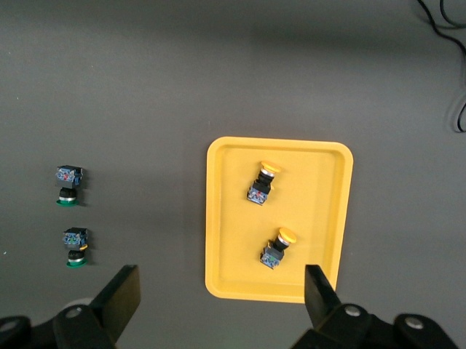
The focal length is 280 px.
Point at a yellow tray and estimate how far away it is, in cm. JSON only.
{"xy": [306, 203], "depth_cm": 55.7}
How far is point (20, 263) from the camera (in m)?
0.626
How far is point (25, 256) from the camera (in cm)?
62.1
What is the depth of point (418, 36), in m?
0.482
